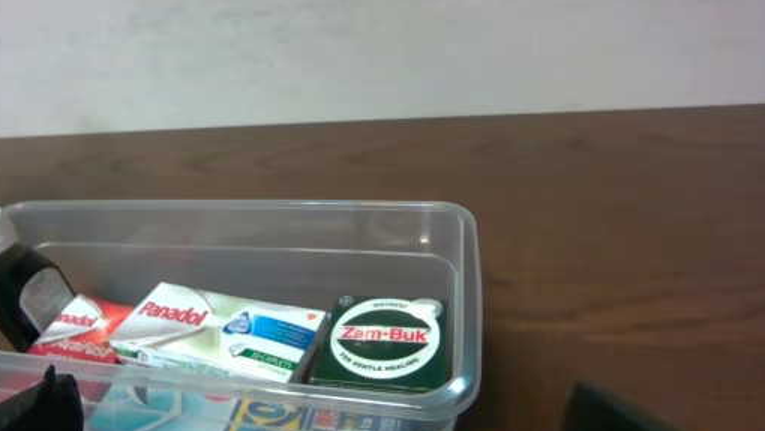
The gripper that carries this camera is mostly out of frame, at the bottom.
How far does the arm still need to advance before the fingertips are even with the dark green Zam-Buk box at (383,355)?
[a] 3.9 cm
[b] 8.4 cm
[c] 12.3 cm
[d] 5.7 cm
c
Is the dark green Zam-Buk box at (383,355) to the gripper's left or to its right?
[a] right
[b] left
a
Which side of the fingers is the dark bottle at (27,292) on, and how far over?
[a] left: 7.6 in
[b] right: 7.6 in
a
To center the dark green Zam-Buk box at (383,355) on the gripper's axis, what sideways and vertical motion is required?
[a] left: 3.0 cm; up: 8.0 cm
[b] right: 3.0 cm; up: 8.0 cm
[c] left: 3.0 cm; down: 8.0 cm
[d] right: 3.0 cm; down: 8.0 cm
d
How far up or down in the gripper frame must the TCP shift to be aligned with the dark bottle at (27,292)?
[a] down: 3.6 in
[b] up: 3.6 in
a
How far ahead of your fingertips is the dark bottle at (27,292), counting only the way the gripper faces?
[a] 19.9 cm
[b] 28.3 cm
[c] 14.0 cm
a
